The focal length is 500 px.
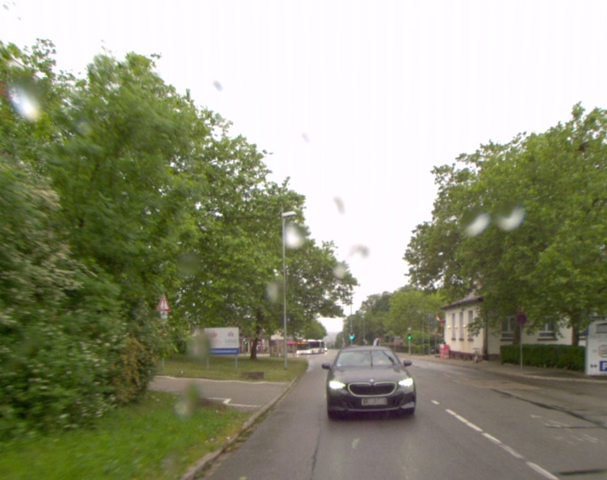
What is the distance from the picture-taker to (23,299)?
27.7ft

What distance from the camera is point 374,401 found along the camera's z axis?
10.1 m

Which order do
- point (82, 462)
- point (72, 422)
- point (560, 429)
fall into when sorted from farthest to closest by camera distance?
point (560, 429) > point (72, 422) > point (82, 462)

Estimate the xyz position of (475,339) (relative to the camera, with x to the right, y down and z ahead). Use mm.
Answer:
(14542, 8230, 39610)

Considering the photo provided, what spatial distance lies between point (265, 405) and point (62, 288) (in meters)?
6.79

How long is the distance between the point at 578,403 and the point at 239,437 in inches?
364

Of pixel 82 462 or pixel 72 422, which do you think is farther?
pixel 72 422

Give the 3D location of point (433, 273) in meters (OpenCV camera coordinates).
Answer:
(8.76, 2.25, 32.46)

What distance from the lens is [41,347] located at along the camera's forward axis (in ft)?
23.3

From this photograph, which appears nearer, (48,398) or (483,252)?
(48,398)

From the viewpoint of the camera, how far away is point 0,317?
702 centimetres

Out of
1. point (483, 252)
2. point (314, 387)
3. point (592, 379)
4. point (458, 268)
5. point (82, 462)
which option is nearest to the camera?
point (82, 462)

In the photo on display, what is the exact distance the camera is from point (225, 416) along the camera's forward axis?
33.8 ft

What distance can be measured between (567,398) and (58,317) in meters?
12.9

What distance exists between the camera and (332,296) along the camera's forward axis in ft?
128

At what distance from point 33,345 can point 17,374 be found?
0.57 m

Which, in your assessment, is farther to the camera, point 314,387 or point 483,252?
point 483,252

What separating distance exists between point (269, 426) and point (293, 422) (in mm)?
740

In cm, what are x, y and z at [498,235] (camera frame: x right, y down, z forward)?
(929, -18, 2323)

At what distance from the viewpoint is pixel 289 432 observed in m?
9.09

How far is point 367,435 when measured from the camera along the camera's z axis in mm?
8303

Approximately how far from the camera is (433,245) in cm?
2919

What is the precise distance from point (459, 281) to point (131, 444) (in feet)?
81.0
